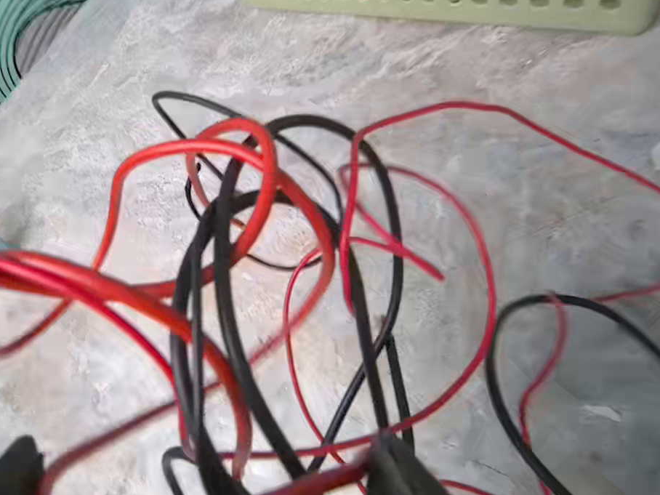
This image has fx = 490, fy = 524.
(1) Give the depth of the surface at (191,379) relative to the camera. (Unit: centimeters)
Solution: 10.5 cm
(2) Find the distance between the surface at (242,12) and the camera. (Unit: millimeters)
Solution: 400 mm
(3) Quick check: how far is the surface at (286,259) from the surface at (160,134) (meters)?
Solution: 0.163 m
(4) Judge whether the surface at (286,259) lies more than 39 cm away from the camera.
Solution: nope
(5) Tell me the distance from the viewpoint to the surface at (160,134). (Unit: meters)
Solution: 0.374 m
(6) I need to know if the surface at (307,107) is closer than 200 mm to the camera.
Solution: nope
